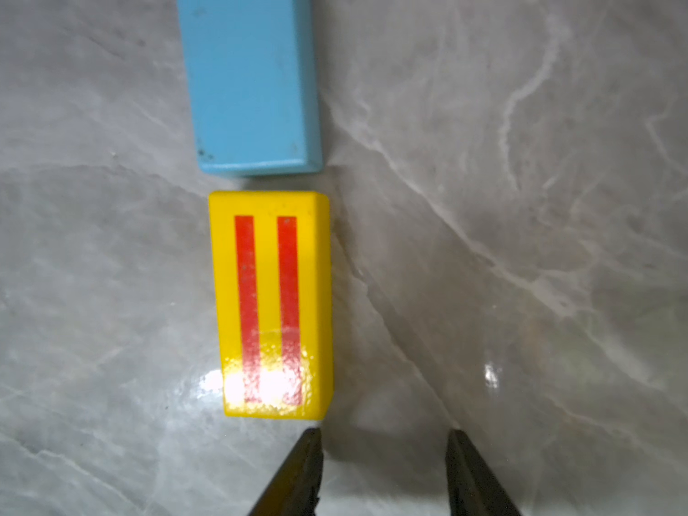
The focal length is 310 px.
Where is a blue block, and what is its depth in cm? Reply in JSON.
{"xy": [249, 42], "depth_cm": 7.3}
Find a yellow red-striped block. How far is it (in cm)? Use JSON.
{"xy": [270, 228], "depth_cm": 7.9}
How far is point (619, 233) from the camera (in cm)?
8.7
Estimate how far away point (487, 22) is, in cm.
8.1
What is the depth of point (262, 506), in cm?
6.5
